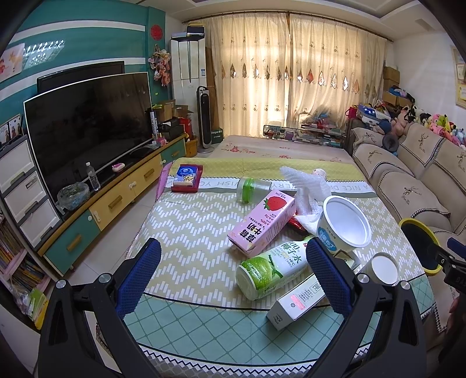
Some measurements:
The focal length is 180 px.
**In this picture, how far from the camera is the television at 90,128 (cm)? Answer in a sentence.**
The camera is separated from the television at 90,128 by 111.1 cm.

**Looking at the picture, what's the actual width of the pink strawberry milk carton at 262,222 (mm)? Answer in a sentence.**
To grasp the pink strawberry milk carton at 262,222, the gripper must open about 59 mm.

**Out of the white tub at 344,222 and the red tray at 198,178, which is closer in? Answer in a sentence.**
Out of the white tub at 344,222 and the red tray at 198,178, closest to the camera is the white tub.

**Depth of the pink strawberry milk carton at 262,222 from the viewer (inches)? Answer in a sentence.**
Looking through the camera, the pink strawberry milk carton at 262,222 is about 11.0 in away.

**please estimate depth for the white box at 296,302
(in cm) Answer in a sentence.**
Along the camera's viewing axis, the white box at 296,302 is 15.2 cm out.

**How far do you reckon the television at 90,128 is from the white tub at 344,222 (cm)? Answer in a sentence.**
distance from the television at 90,128 to the white tub at 344,222 is roughly 174.6 cm

